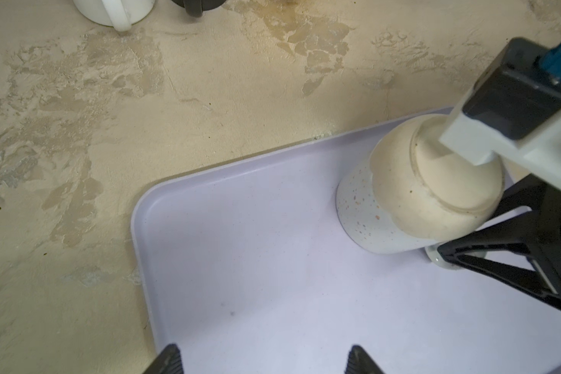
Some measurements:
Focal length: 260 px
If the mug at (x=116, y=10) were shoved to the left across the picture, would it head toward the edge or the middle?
The edge.
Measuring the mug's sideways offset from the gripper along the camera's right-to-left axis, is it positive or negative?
Positive.
